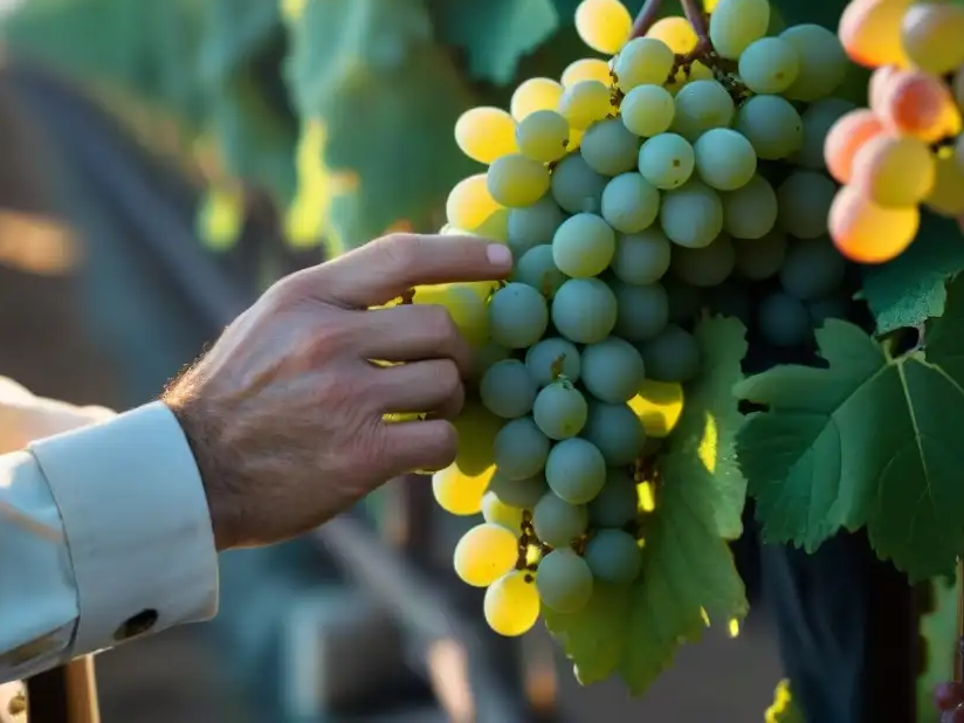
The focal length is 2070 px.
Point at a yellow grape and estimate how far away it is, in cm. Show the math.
Position in the image: (869, 227)
Endpoints: (830, 215), (913, 239)
Size in pixels = √((913 - 830)² + (239 - 215)²) = 86 px
Real size ≈ 2.8 cm
Distance = focal length × real size / size in pixels = 2070 × 2.8 / 86 = 67.4 cm
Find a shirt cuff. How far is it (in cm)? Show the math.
Position in the image: (132, 527)
Endpoints: (116, 417), (150, 629)
Size in pixels = √((150 - 116)² + (629 - 417)²) = 215 px
Real size ≈ 9.6 cm
Distance = focal length × real size / size in pixels = 2070 × 9.6 / 215 = 92.4 cm
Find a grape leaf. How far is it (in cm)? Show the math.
Position in the image: (674, 537)
Endpoints: (627, 684), (743, 329)
Size in pixels = √((743 - 627)² + (684 - 329)²) = 373 px
Real size ≈ 14.8 cm
Distance = focal length × real size / size in pixels = 2070 × 14.8 / 373 = 82.1 cm
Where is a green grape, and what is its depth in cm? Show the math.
Position in the image: (814, 62)
Endpoints: (811, 25), (818, 100)
Size in pixels = √((818 - 811)² + (100 - 25)²) = 75 px
Real size ≈ 2.9 cm
Distance = focal length × real size / size in pixels = 2070 × 2.9 / 75 = 80.0 cm
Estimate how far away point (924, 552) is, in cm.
76.0
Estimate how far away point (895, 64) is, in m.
0.675
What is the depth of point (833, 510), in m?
0.764
